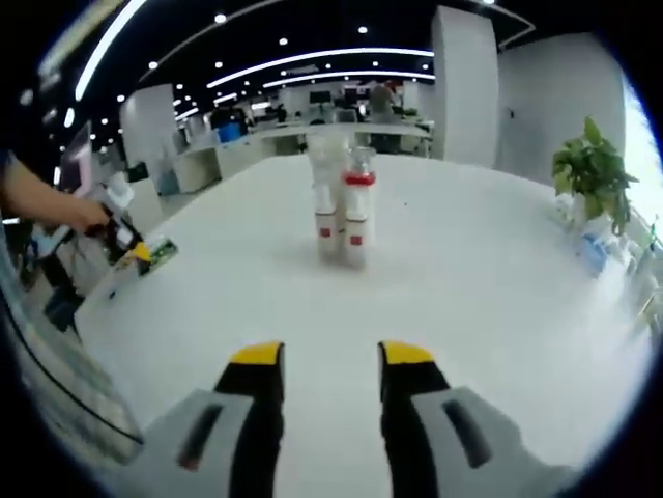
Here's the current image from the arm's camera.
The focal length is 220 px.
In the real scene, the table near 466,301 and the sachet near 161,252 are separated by 59.9 centimetres, point to point.
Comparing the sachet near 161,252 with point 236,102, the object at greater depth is point 236,102.
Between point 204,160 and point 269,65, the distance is 309.9 centimetres.
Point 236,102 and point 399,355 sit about 664.1 centimetres from each other.
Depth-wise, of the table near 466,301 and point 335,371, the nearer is point 335,371.
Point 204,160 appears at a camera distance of 310.6 centimetres.
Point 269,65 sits 378.3 centimetres from the camera.
